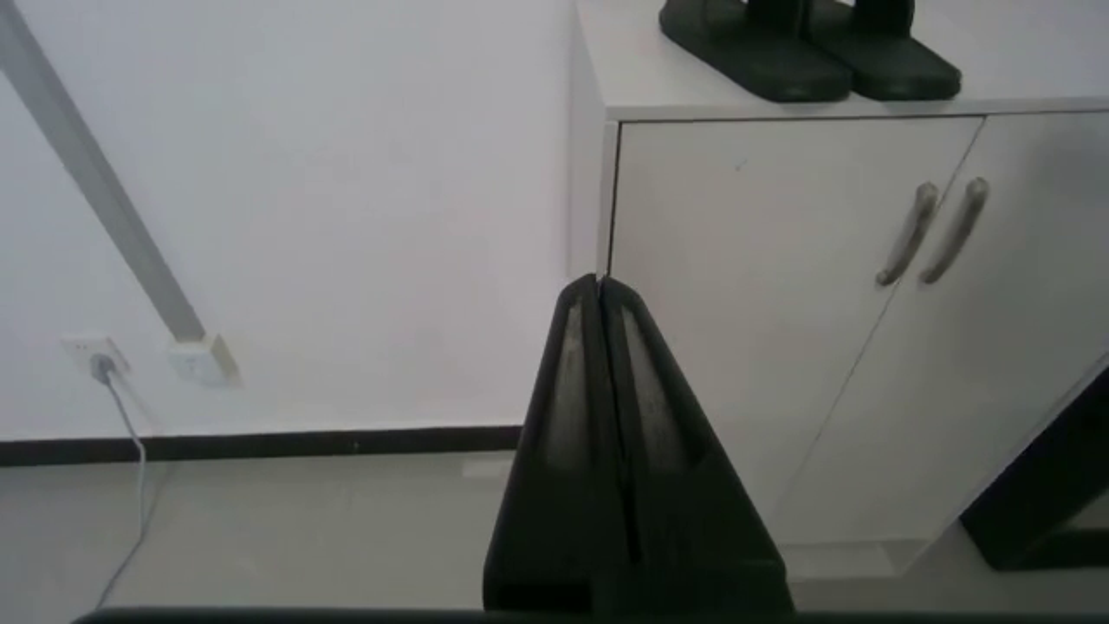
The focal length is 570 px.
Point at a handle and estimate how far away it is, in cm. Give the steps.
Pixel: (976, 196)
Edge pixels: (930, 282), (984, 181)
Span in pixels = √((984 - 930)² + (282 - 181)²) = 115 px
Real span ≈ 8.6 cm
Distance = focal length · real span / span in pixels = 570 · 8.6 / 115 = 42.6 cm
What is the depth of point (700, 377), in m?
0.521
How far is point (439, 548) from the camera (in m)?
0.916
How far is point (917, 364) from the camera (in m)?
0.534
